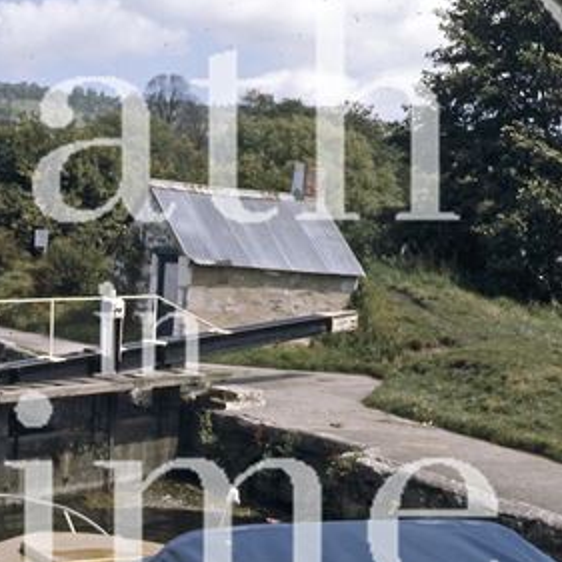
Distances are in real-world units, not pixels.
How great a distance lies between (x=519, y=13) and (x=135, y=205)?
9.64m

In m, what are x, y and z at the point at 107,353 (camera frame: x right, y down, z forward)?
(-2.20, 0.91, 16.07)

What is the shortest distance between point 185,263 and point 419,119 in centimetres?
1024

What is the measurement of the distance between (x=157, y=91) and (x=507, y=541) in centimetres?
6387

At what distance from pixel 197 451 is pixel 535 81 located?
1492 centimetres

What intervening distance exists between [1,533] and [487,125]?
700 inches

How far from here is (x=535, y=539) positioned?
10.6 metres

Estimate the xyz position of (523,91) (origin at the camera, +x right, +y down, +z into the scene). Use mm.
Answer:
(5136, -4041, 28413)

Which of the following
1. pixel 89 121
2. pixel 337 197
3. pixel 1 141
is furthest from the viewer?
pixel 89 121

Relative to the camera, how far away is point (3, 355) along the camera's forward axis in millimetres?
20544

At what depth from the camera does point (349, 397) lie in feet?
57.6

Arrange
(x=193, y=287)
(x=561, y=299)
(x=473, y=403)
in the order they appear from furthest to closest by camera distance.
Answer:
(x=561, y=299) > (x=193, y=287) > (x=473, y=403)

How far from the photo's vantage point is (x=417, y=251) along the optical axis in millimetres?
28816

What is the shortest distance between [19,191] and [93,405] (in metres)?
20.1

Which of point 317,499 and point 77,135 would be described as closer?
point 317,499

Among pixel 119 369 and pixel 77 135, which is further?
pixel 77 135

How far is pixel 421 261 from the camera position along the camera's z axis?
1095 inches

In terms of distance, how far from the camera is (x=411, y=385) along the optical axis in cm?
1772

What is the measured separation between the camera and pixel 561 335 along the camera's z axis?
22074 millimetres

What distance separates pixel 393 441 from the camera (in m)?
14.1

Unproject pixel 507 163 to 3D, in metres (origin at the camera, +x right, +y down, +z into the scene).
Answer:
(4.70, -2.45, 27.70)

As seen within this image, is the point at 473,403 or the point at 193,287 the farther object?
the point at 193,287

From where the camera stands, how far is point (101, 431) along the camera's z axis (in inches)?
630
